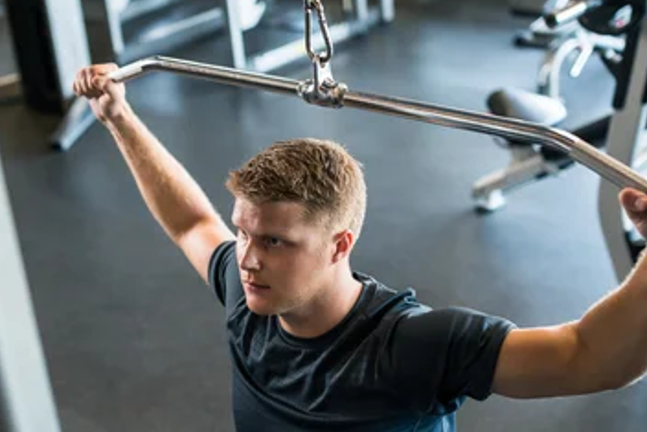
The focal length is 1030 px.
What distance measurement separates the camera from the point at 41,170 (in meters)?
4.62

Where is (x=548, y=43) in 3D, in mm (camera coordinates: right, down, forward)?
(1245, -956, 5767)

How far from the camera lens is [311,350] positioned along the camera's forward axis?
1446 millimetres

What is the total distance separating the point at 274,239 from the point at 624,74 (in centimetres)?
191

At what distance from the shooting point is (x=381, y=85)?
535cm

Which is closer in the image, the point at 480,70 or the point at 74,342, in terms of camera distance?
the point at 74,342

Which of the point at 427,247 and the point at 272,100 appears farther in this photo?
the point at 272,100

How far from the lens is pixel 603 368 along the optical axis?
1.21 meters

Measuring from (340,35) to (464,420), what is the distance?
3.74m

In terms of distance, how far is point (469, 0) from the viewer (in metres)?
6.96

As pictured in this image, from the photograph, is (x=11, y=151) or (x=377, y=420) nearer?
(x=377, y=420)

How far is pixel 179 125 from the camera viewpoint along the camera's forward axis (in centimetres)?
502

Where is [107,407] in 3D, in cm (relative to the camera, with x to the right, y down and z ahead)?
(-62, 55, 290)

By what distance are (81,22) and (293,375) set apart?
4.03m

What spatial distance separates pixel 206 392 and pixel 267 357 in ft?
4.88

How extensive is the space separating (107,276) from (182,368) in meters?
0.72

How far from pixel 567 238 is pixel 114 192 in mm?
1875

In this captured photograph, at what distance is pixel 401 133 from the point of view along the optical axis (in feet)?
15.5

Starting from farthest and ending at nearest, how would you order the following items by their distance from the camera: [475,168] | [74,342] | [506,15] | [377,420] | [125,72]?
[506,15], [475,168], [74,342], [125,72], [377,420]

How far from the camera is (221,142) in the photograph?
15.6 ft

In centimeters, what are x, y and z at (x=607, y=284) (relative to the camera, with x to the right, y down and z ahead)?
(92, 22, 336)

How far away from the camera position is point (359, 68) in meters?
5.63

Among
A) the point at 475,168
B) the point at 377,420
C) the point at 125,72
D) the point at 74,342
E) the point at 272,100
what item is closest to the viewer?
the point at 377,420
